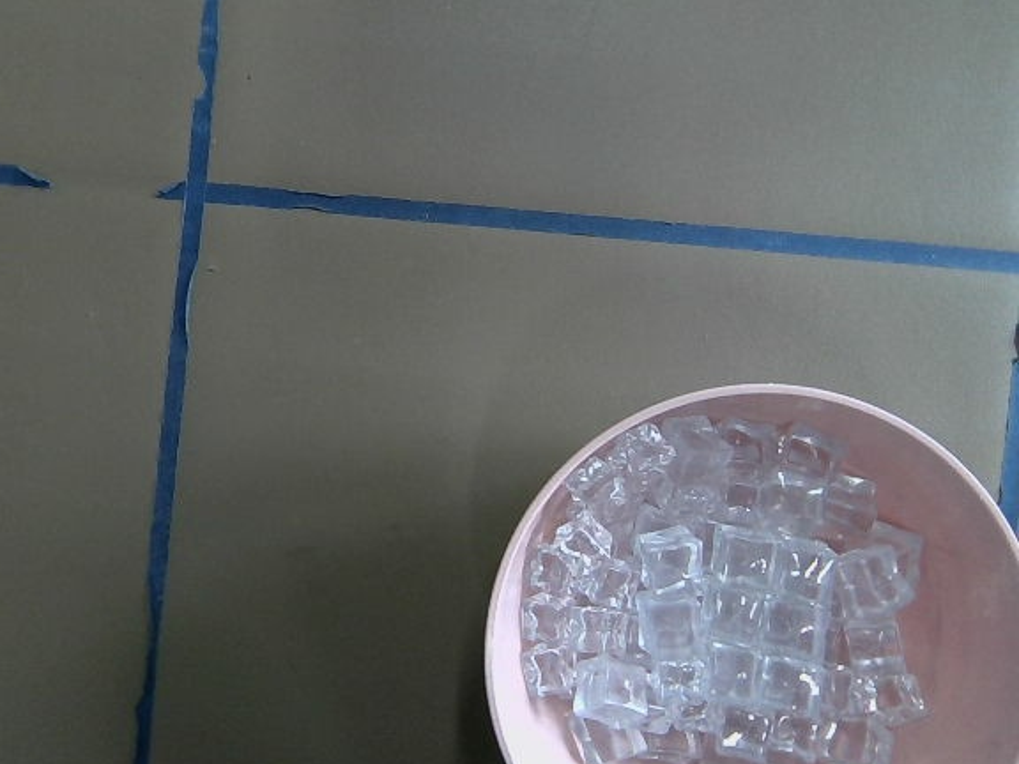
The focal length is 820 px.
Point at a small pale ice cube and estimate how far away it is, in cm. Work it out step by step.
Location: (549, 664)
Edge pixels: (522, 670), (572, 670)
Apparent size = 572 - 522 = 50 px
Physical size: about 2.1 cm
Distance = focal length * physical size / apparent size = 820 * 2.1 / 50 = 34.4 cm
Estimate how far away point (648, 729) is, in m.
0.349
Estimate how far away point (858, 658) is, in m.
0.340
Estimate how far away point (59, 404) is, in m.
0.409
